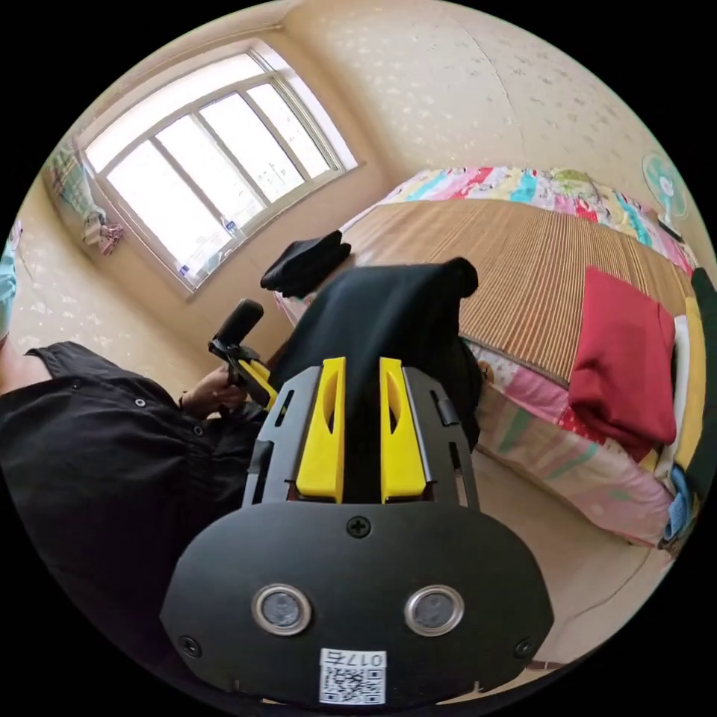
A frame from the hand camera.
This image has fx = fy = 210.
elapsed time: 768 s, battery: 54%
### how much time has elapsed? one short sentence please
the elapsed time is 768 s.

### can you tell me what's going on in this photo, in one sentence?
a gripper with yellow fingers is at a piece of black cloth beside a bed with a woven mat and folded fabrics on it, while a person in black holds another device near a bright window.

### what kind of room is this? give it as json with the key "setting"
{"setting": "bedroom"}

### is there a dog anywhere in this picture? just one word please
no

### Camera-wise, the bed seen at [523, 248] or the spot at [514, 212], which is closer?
bed seen at [523, 248]

